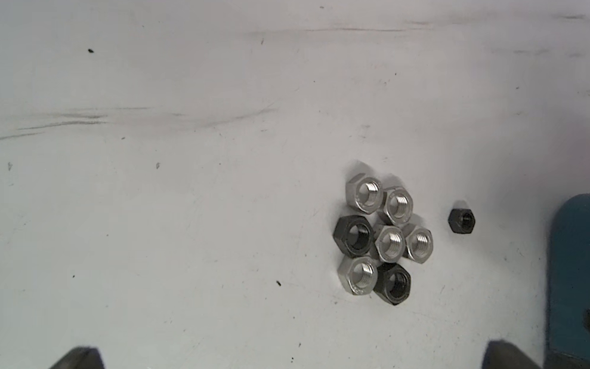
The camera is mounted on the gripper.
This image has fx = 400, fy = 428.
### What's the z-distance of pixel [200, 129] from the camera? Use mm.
Maybe 238mm.

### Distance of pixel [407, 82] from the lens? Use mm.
Maybe 306mm.

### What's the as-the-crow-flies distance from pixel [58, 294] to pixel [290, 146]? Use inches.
I'd say 6.0in.

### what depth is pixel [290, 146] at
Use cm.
26.5cm.

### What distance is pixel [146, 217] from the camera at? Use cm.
The depth is 22.7cm.

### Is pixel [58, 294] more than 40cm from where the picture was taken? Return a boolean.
false

